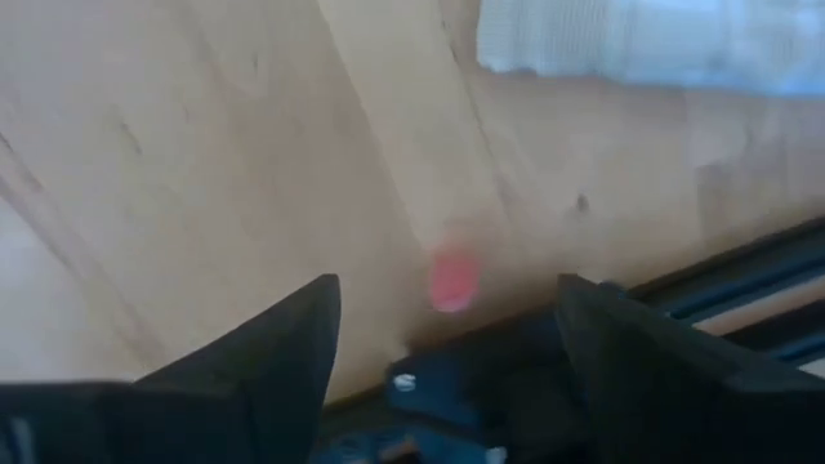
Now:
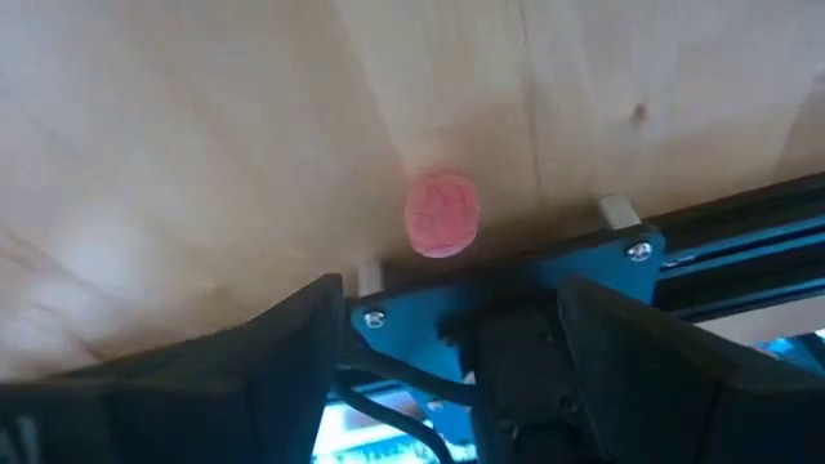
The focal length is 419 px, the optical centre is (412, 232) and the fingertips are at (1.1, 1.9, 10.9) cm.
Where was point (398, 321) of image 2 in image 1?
[427, 382]
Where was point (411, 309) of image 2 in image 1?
[437, 370]
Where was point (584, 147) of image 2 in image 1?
[550, 230]
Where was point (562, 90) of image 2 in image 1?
[524, 190]
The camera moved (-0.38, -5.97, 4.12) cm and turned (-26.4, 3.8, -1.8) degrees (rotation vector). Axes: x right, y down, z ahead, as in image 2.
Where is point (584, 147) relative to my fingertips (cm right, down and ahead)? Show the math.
In image 1: (550, 230)
Lens distortion: small
With the camera's turn undone = (550, 230) rotated by (26.4, -3.8, 1.8) degrees = (537, 28)
Shift in y = 28 − 147 = -119 px
Pixels from centre = 28 − 232 = -204 px
Depth = (focal length × move down − pixels from centre × move ahead) / shift = (419 × (-5.97) − (-204) × 4.12) / (-119) = (-2501.43 − (-840.48)) / (-119) = -1660.95 / (-119) = 14.0 cm
Right of the camera = (x − centre x) × depth / focal length = (584 − 412) × 14.0 / 419 = 5.7 cm
Down from the camera = (y − centre y) × depth / focal length = (147 − 232) × 14.0 / 419 = -2.8 cm
Offset = (right, down, depth) − fingertips = (5.7, -2.8, 14.0) − (1.1, 1.9, 10.9) = (4.6, -4.7, 3.1) cm
Would closing now pinch that exact spot? no
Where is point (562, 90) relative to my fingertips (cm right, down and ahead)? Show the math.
In image 1: (524, 190)
Lens distortion: small
With the camera's turn undone = (524, 190) rotated by (26.4, -3.8, 1.8) degrees = (515, -24)
Shift in y = -24 − 90 = -114 px
Pixels from centre = -24 − 232 = -256 px
Depth = (focal length × move down − pixels from centre × move ahead) / shift = (419 × (-5.97) − (-256) × 4.12) / (-114) = (-2501.43 − (-1054.72)) / (-114) = -1446.71 / (-114) = 12.7 cm
Right of the camera = (x − centre x) × depth / focal length = (562 − 412) × 12.7 / 419 = 4.5 cm
Down from the camera = (y − centre y) × depth / focal length = (90 − 232) × 12.7 / 419 = -4.3 cm
Offset = (right, down, depth) − fingertips = (4.5, -4.3, 12.7) − (1.1, 1.9, 10.9) = (3.4, -6.2, 1.8) cm
Would closing now pinch that exact spot? no
